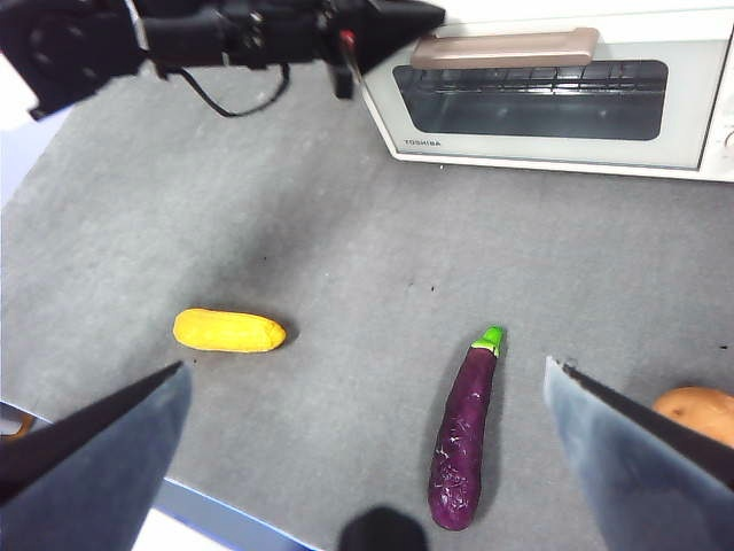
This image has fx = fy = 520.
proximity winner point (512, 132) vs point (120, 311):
Point (512, 132)
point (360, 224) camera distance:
0.59 m
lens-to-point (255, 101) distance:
0.76 m
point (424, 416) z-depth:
0.47 m
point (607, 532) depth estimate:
0.11 m
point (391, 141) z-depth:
0.56 m
